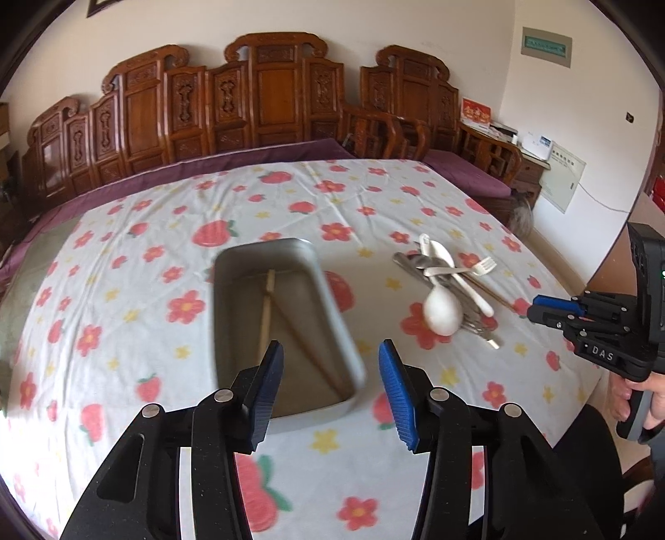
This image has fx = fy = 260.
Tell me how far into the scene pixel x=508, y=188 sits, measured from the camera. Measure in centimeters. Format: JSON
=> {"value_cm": 99.5}
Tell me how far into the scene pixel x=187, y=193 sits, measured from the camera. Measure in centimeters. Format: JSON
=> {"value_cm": 50.2}
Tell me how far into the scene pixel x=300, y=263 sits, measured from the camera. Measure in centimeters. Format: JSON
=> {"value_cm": 33.3}
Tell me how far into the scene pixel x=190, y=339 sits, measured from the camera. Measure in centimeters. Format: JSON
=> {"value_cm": 25.7}
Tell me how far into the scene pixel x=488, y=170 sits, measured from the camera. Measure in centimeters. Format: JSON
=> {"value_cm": 117.0}
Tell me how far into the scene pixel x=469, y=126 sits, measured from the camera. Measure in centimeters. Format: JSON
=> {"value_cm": 127.0}
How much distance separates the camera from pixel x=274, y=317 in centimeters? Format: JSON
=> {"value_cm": 28.8}
